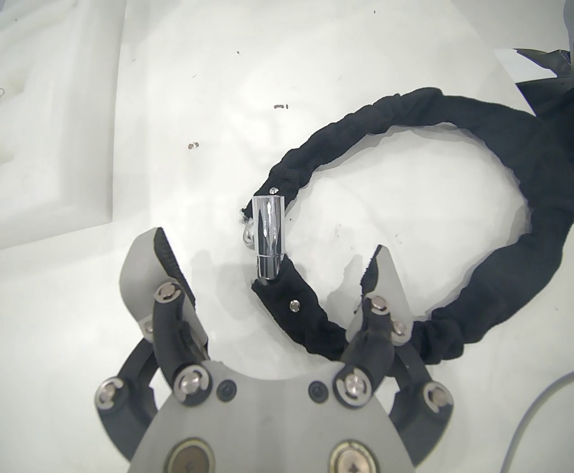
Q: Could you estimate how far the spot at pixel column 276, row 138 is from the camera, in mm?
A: Roughly 169 millimetres
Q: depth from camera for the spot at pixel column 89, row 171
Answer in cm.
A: Roughly 15.8 centimetres
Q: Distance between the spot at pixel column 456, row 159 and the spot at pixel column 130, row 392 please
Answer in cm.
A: Roughly 22.9 centimetres
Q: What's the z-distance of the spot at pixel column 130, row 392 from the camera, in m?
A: Roughly 0.067 metres
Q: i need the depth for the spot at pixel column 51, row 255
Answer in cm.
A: Roughly 16.6 centimetres
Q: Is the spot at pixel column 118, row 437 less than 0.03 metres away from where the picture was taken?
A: No
